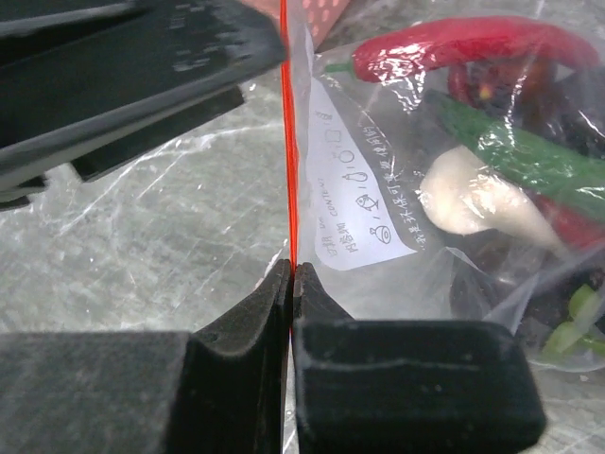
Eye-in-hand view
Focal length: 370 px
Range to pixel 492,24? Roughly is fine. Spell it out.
twenty-one centimetres
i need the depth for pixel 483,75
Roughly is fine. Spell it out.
twenty-two centimetres
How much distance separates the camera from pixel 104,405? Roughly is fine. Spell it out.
three centimetres
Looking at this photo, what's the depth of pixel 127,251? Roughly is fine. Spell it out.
thirty-two centimetres
